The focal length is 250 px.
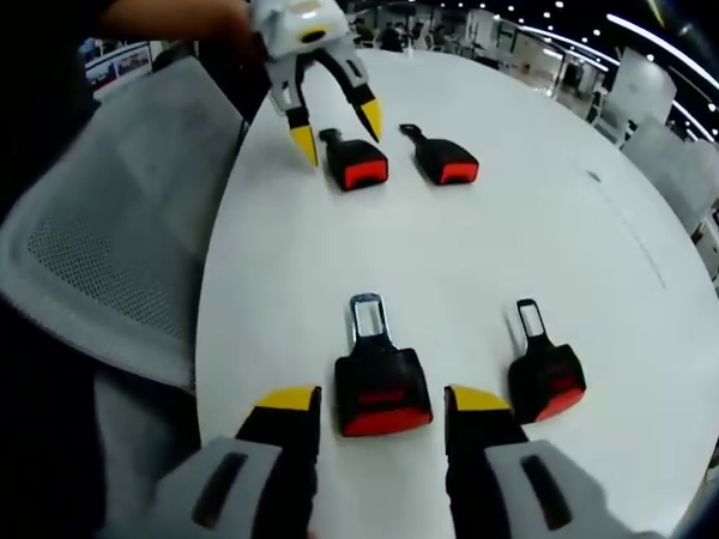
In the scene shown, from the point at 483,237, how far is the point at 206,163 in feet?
1.134

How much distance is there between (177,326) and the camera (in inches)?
6.73

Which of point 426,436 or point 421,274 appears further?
point 421,274

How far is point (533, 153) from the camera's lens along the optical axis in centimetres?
31.5

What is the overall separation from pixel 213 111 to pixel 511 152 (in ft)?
1.533

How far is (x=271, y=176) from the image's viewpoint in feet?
0.866

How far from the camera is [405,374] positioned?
0.120 m

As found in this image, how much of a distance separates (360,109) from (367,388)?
0.803 ft

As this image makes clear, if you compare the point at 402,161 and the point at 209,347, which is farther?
the point at 402,161

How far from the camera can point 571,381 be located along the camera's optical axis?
0.102 metres

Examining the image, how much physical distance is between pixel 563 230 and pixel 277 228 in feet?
0.990

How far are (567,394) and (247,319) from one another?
219 millimetres

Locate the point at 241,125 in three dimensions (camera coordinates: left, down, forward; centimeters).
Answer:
(21.8, -26.4, 37.4)

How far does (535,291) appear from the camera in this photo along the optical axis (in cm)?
17.4

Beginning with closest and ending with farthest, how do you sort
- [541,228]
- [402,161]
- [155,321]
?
[155,321] → [541,228] → [402,161]

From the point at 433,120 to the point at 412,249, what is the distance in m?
0.288

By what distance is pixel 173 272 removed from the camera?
0.622 feet

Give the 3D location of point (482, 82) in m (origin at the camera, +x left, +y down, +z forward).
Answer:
(-0.415, -0.658, 0.626)

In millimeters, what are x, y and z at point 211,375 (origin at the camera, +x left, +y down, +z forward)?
(103, 72, 143)

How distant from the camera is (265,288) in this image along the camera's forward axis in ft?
0.599

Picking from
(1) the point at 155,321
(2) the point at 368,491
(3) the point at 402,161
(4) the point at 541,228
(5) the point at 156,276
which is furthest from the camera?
(3) the point at 402,161

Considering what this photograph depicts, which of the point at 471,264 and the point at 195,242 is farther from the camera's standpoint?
the point at 195,242

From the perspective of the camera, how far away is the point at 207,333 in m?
0.161
